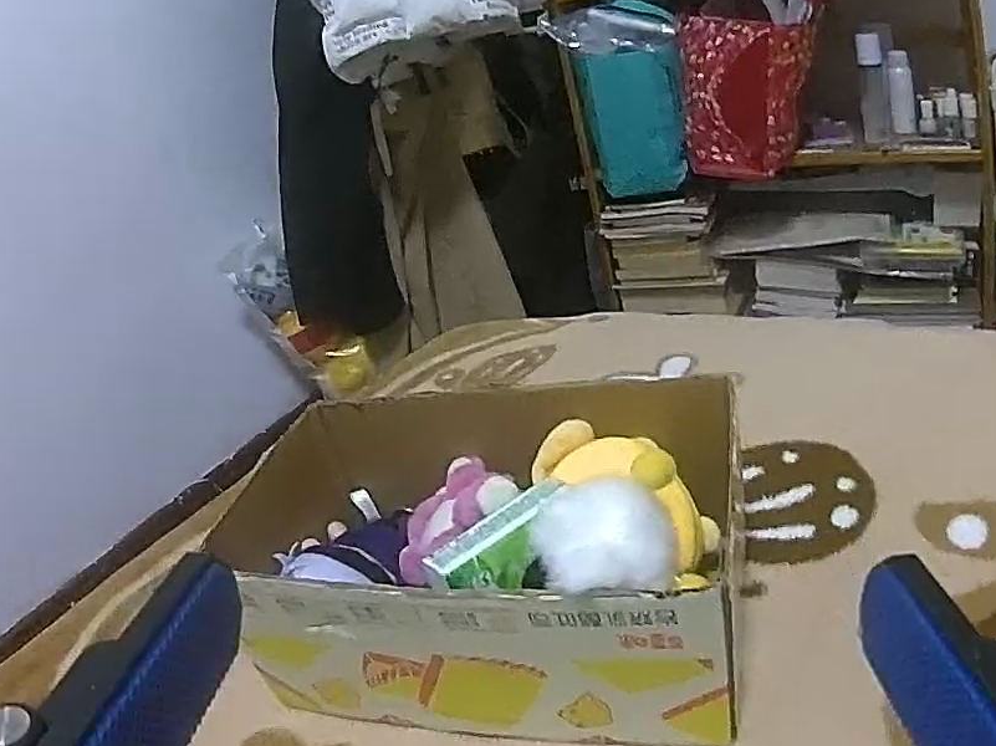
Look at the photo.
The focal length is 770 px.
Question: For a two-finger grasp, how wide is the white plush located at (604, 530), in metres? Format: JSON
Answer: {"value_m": 0.054}

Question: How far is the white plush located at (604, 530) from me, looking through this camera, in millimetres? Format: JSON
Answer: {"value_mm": 274}

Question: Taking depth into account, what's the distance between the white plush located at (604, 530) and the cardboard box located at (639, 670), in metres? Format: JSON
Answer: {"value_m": 0.068}

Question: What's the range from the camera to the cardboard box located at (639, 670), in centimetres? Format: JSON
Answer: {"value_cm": 28.9}

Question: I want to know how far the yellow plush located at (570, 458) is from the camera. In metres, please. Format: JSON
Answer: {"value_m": 0.389}

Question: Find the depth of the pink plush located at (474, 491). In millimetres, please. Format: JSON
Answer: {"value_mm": 370}

